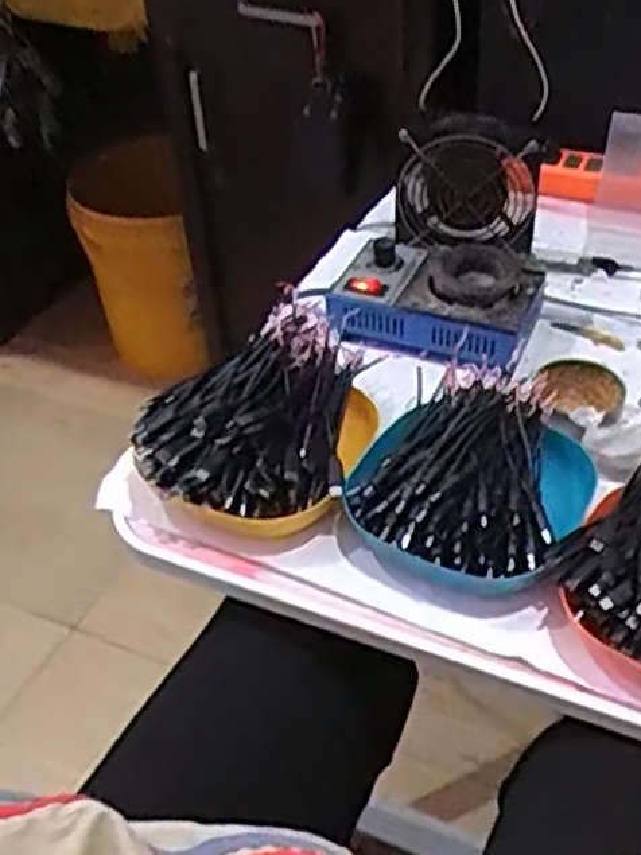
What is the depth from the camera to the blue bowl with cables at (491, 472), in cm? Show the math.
Edges: (536, 387), (373, 551)
Actual span across the line of sight ≈ 14.6 cm
Apparent span = √((536 − 373)² + (551 − 387)²) = 231 px
Focal length ≈ 960 px
Distance = focal length × actual span ÷ apparent span = 960 × 14.6 ÷ 231 = 60.7 cm
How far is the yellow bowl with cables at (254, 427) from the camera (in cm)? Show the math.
Edges: (166, 502), (356, 349)
Actual span across the line of sight ≈ 16.2 cm
Apparent span = √((356 − 166)² + (502 − 349)²) = 244 px
Distance = focal length × actual span ÷ apparent span = 960 × 16.2 ÷ 244 = 63.7 cm
